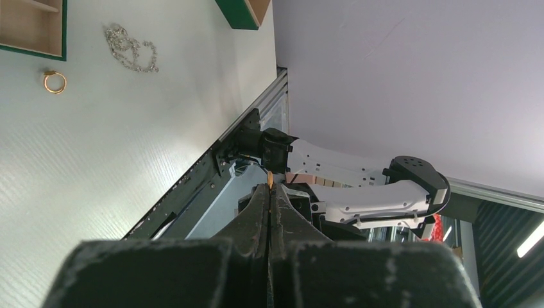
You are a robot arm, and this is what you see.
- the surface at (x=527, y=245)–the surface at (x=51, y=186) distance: 4191mm
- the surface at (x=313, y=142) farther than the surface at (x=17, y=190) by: 724mm
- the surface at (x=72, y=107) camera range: 304mm
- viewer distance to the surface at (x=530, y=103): 657mm
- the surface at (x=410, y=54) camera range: 689mm
